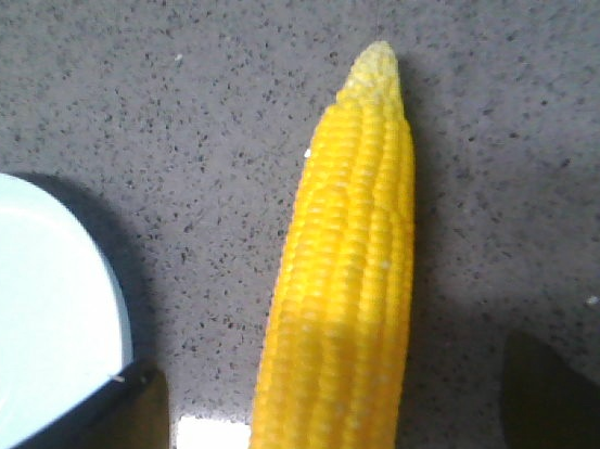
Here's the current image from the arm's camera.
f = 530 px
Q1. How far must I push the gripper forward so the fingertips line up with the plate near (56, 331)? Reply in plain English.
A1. Still 4.4 inches.

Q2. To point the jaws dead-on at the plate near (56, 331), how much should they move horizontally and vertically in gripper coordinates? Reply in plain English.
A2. Go 4.9 inches left and 1.9 inches down.

